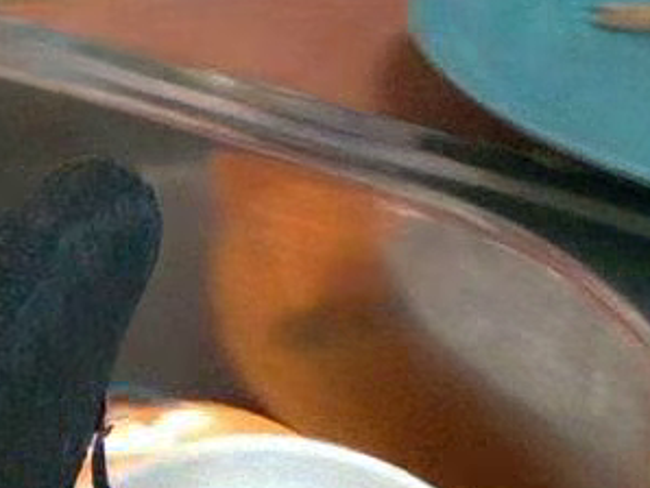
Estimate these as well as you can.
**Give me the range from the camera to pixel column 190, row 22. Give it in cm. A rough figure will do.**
Roughly 36 cm from the viewpoint.

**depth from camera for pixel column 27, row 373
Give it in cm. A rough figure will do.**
7 cm or so.

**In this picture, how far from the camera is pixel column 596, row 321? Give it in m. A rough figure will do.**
The camera is 0.22 m from pixel column 596, row 321.

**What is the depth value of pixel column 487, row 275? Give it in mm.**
Looks like 242 mm.

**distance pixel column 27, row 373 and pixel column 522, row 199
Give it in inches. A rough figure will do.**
Straight line: 7 in.

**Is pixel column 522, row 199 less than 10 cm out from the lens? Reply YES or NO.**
NO

